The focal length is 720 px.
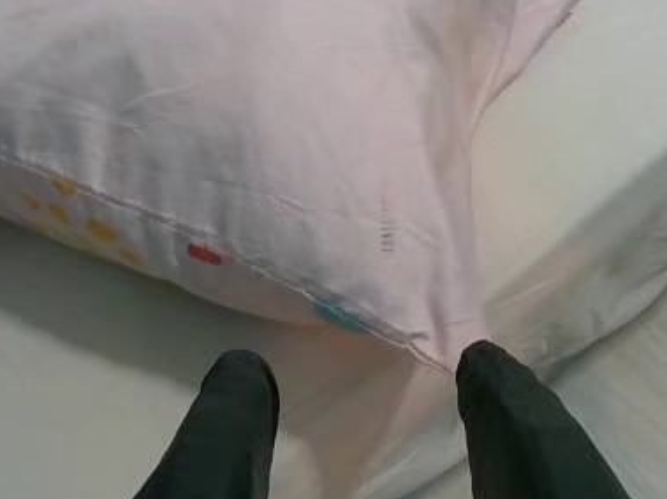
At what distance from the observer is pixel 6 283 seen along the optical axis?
0.43 m

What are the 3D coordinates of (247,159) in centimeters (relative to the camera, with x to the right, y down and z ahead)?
(-3.9, -4.0, 32.2)

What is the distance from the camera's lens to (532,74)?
53.7cm

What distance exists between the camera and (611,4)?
1.960 feet

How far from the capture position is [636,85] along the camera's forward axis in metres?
0.54

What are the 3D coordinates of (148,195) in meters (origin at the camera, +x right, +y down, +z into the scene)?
(-0.086, -0.024, 0.333)

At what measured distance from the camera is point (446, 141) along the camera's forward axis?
1.229 ft

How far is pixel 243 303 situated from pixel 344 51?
0.421 ft

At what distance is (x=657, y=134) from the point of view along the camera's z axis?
521 millimetres

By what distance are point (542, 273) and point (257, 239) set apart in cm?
21.8

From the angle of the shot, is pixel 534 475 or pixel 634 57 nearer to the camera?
pixel 534 475

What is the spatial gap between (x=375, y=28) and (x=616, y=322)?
409 millimetres

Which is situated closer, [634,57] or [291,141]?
[291,141]

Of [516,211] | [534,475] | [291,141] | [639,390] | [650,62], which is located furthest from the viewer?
[639,390]

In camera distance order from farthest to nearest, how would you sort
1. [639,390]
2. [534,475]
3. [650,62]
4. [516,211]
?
1. [639,390]
2. [650,62]
3. [516,211]
4. [534,475]

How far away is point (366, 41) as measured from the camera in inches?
13.93

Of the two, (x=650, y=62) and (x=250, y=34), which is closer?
(x=250, y=34)

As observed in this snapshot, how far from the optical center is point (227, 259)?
1.079 feet

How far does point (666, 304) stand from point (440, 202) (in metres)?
0.71

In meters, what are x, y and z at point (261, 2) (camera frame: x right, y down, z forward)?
(-0.035, -0.116, 0.346)

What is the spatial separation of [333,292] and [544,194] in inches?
8.52

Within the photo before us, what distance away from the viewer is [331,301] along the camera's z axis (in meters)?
0.32
